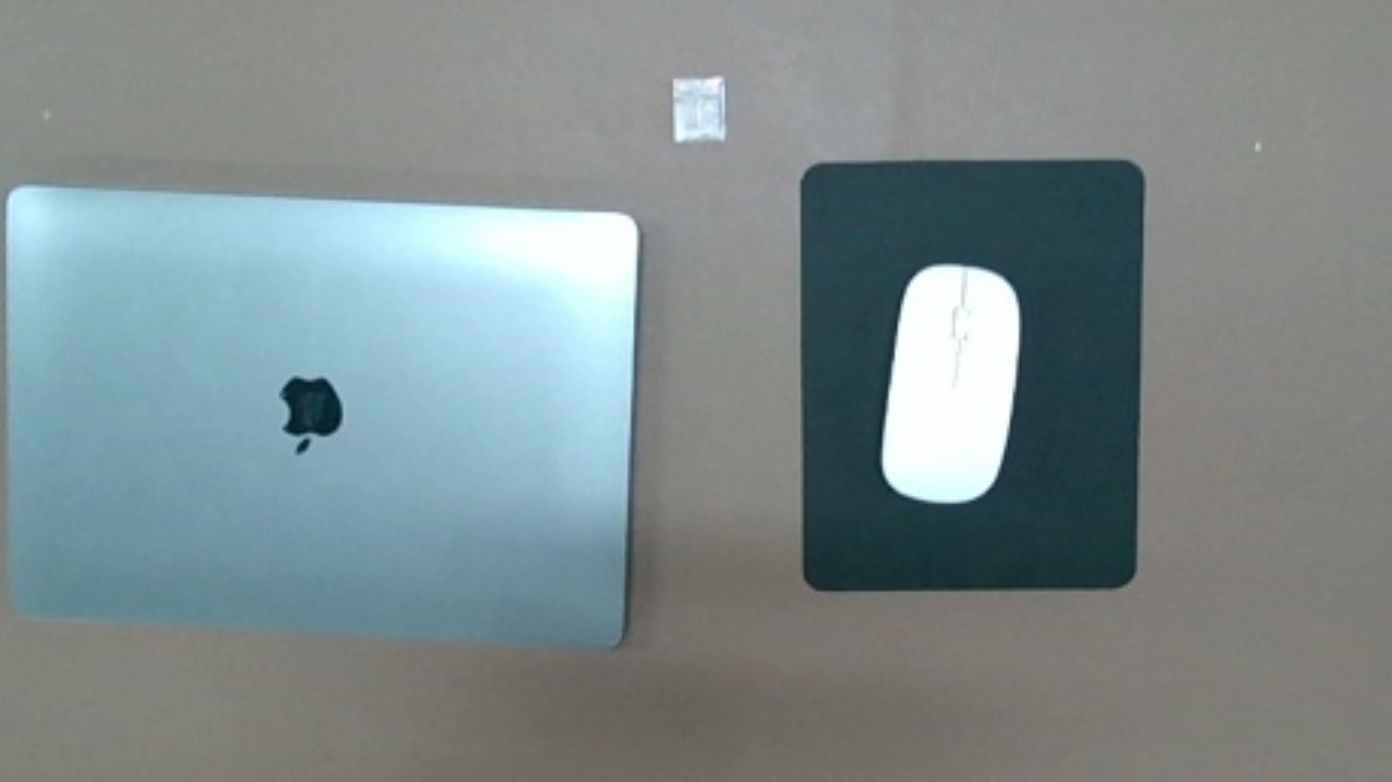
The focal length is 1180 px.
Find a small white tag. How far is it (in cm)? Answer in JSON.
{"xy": [692, 95], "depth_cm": 55.6}
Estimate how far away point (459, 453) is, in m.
0.565
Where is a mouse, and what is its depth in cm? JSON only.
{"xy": [956, 340], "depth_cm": 56.5}
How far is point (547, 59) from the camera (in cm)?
55.6
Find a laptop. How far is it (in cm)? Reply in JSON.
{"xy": [301, 413], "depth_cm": 56.4}
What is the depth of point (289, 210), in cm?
55.7
